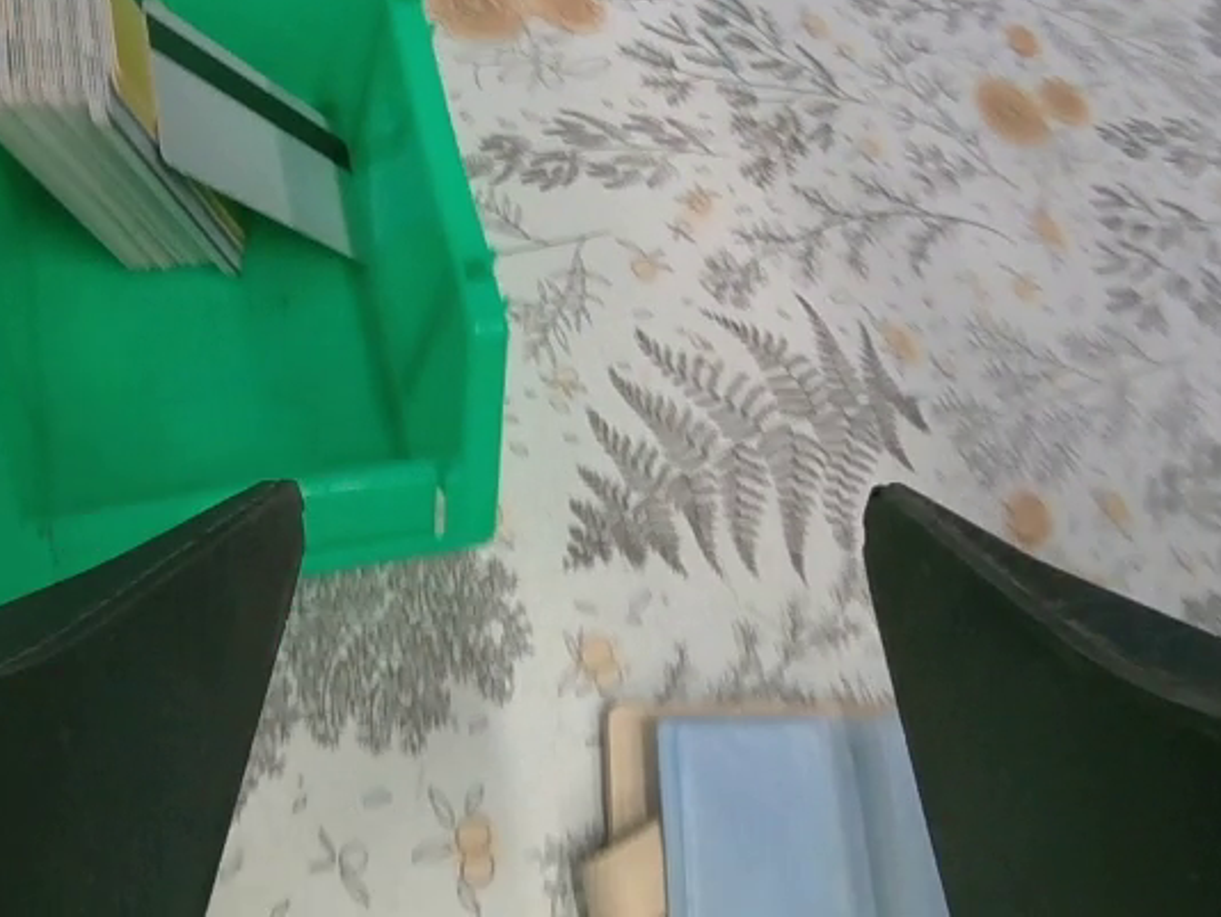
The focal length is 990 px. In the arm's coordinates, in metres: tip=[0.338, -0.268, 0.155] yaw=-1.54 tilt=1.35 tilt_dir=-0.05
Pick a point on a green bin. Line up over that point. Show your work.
Green bin: at (140, 392)
Spot straight below the gripper: (410, 671)
Gap right in the picture ≈ -0.084 m
Gap up in the picture ≈ 0.073 m
Picture right, in the arm's axes = (cos(yaw), sin(yaw)) = (cos(-1.54), sin(-1.54)) = (0.031, -1.000)
Picture up, in the arm's axes = (-sin(yaw), cos(yaw)) = (1.000, 0.031)
Move = gap right × picture right + gap up × picture up = -0.084 × (0.031, -1.000) + 0.073 × (1.000, 0.031) = (0.070, 0.086) m
Target = tip + move = (0.338, -0.268) + (0.070, 0.086) = (0.408, -0.182) m
Distance to move = √(0.070² + 0.086²) = 0.111 m
Already lined up (within 0.02 m)? 0.111 ≥ 0.02, so no
